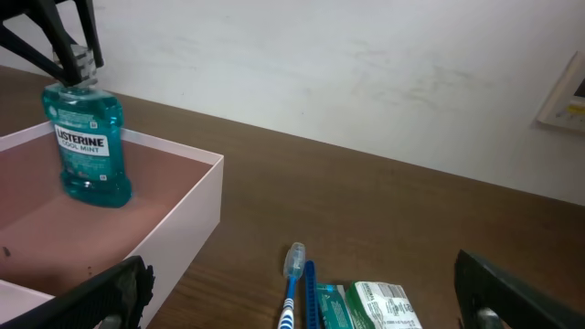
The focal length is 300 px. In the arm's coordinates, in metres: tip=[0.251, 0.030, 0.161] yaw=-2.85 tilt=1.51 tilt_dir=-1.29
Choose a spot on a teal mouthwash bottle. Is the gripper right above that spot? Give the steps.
Teal mouthwash bottle: pixel (82, 108)
Where the gripper would land: below the image
Error right in the image ≈ -0.196 m
Error up in the image ≈ 0.208 m
Image right, in the arm's axes = (cos(yaw), sin(yaw)) = (cos(-2.85), sin(-2.85)) = (-0.958, -0.287)
Image up, in the arm's axes = (-sin(yaw), cos(yaw)) = (0.287, -0.958)
Move = error right × image right + error up × image up = -0.196 × (-0.958, -0.287) + 0.208 × (0.287, -0.958) = (0.247, -0.143) m
Goal = tip + move = (0.251, 0.030) + (0.247, -0.143) = (0.498, -0.113) m
Distance to move = √(0.247² + (-0.143)²) = 0.285 m
Lined up (within 0.02 m)? 0.285 ≥ 0.02, so no
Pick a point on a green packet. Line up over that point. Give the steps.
Green packet: pixel (330, 292)
Where the gripper would land: below the image
Error right in the image ≈ 0.070 m
Error up in the image ≈ 0.130 m
Image right, in the arm's axes = (cos(yaw), sin(yaw)) = (cos(-2.85), sin(-2.85)) = (-0.958, -0.287)
Image up, in the arm's axes = (-sin(yaw), cos(yaw)) = (0.287, -0.958)
Move = error right × image right + error up × image up = 0.070 × (-0.958, -0.287) + 0.130 × (0.287, -0.958) = (-0.030, -0.145) m
Goal = tip + move = (0.251, 0.030) + (-0.030, -0.145) = (0.221, -0.115) m
Distance to move = √((-0.030)² + (-0.145)²) = 0.148 m
Lined up to begin with (within 0.02 m)? 0.148 ≥ 0.02, so no
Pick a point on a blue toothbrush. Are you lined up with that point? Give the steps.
Blue toothbrush: pixel (295, 256)
Where the gripper would land: below the image
Error right in the image ≈ 0.033 m
Error up in the image ≈ 0.160 m
Image right, in the arm's axes = (cos(yaw), sin(yaw)) = (cos(-2.85), sin(-2.85)) = (-0.958, -0.287)
Image up, in the arm's axes = (-sin(yaw), cos(yaw)) = (0.287, -0.958)
Move = error right × image right + error up × image up = 0.033 × (-0.958, -0.287) + 0.160 × (0.287, -0.958) = (0.014, -0.163) m
Goal = tip + move = (0.251, 0.030) + (0.014, -0.163) = (0.265, -0.133) m
Distance to move = √(0.014² + (-0.163)²) = 0.164 m
Lined up (within 0.02 m)? 0.164 ≥ 0.02, so no
